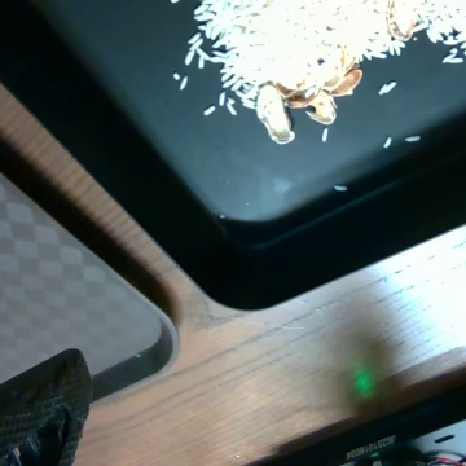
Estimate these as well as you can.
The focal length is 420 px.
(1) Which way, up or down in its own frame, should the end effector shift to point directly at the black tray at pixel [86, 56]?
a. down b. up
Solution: b. up
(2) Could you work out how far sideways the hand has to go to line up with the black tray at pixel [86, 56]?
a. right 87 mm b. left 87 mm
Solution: b. left 87 mm
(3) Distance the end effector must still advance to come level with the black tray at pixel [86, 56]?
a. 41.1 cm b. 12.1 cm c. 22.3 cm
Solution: b. 12.1 cm
